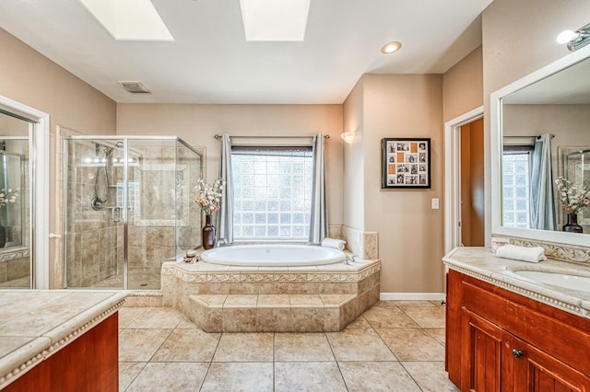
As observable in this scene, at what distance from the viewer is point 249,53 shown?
2.45 metres

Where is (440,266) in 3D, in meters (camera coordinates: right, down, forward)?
(1.65, 0.80, 2.91)

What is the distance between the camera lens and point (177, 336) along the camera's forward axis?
2.22m

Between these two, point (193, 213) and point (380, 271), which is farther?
point (193, 213)

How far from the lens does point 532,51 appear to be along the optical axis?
1.56 meters

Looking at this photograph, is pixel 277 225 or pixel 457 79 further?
pixel 277 225

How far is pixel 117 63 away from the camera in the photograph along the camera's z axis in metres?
2.64

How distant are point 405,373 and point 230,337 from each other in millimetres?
1385

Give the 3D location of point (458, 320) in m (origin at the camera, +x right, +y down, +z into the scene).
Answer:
(0.96, 0.73, 1.50)

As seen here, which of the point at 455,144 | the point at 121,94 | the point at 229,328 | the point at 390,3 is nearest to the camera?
the point at 390,3

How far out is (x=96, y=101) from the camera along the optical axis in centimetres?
325

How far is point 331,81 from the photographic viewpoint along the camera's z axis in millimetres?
3033

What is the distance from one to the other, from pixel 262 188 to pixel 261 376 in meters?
2.47

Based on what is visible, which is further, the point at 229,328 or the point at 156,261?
the point at 156,261

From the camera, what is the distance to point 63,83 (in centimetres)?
273

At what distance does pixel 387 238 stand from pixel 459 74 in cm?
187

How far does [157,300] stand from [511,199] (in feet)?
10.9

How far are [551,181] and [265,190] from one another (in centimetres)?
302

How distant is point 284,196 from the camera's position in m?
3.81

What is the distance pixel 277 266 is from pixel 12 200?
2.54 m

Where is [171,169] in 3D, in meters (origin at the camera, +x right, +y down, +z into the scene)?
(-1.65, -0.35, 3.41)

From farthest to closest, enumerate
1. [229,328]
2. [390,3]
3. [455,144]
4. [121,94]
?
[121,94], [455,144], [229,328], [390,3]

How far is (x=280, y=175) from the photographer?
3.80 meters
